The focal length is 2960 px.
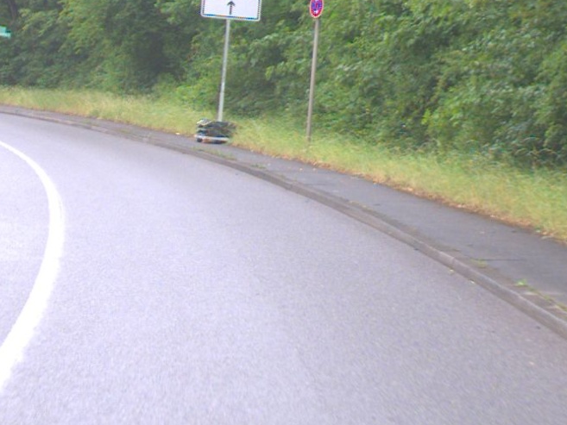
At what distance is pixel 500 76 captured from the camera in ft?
142

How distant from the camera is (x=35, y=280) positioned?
21.9 m

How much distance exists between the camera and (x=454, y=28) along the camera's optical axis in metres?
52.9

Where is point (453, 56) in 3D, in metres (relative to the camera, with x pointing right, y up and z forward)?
(3.08, 2.80, 53.43)

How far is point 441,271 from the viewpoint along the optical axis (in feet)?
77.8

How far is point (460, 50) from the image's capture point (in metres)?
53.1

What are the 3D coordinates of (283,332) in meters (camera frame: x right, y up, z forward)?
(0.00, -0.73, 18.12)

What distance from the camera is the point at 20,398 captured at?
1417 centimetres

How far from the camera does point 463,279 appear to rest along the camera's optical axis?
22694mm

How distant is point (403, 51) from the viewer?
55.9 m

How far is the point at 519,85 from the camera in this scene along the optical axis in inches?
1675

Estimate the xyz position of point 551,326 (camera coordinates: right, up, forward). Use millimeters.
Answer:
(1687, -716, 18656)
